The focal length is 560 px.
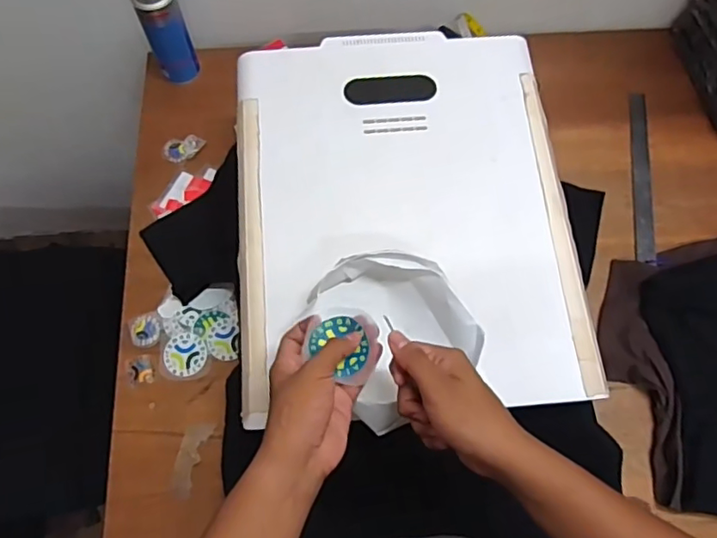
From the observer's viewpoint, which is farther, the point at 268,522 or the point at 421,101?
the point at 421,101

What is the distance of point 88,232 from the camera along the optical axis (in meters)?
1.76

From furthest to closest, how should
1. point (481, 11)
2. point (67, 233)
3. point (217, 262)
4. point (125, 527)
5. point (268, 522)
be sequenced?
1. point (67, 233)
2. point (481, 11)
3. point (217, 262)
4. point (125, 527)
5. point (268, 522)

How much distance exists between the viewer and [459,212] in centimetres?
70.1

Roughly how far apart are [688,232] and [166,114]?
861 millimetres

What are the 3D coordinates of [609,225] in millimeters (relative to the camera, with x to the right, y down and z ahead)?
(390, -67, 872)

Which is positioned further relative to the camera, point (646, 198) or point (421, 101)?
point (646, 198)

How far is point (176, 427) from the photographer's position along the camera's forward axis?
0.75 meters

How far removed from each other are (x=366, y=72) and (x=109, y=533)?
2.212 feet

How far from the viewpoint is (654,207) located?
34.88 inches

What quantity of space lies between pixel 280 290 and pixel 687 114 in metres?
0.74

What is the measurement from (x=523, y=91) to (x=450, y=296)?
0.33 metres

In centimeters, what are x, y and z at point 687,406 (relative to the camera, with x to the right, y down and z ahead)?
(44.6, 18.6, 76.2)

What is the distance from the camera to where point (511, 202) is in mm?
693

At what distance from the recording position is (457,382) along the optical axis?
47.5cm

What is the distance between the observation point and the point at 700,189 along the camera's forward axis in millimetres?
891

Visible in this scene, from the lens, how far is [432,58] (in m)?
0.77

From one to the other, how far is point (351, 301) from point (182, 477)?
1.067 feet

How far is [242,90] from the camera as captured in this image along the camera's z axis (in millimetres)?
766

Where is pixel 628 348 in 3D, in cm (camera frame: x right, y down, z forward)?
(38.1, 11.3, 79.5)

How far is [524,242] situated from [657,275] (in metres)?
0.28

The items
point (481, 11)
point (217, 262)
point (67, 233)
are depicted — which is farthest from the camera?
point (67, 233)

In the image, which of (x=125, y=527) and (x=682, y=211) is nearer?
(x=125, y=527)
